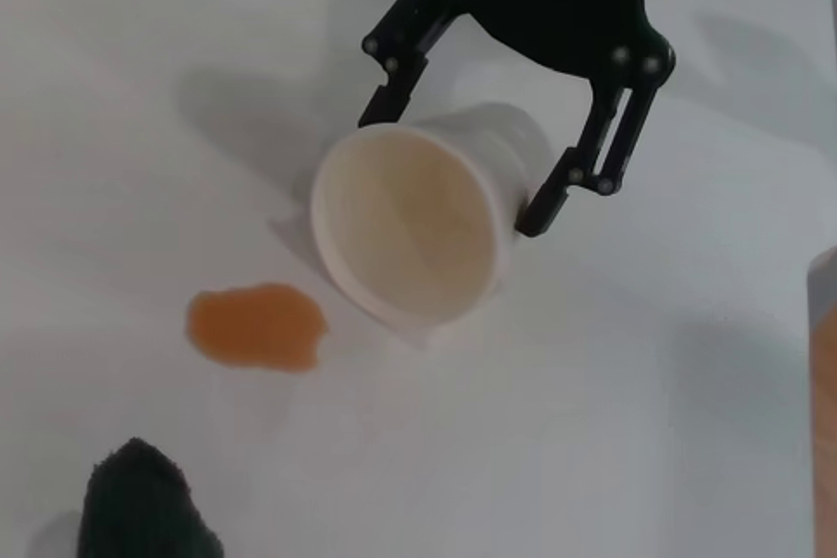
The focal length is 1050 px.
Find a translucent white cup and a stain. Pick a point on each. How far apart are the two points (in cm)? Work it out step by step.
Translucent white cup: pixel (415, 224), depth ~ 38.0 cm
Stain: pixel (255, 326), depth ~ 34.8 cm
Difference across the image ~ 6.4 cm
Depth difference = 38.0 - 34.8 = 3.2 cm
Total distance = sqrt(difference across the image**2 + depth difference**2) = sqrt(6.4**2 + 3.2**2) = 7.2 cm
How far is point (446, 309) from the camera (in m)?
0.37
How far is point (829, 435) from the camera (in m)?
1.57
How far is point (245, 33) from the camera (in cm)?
48.0
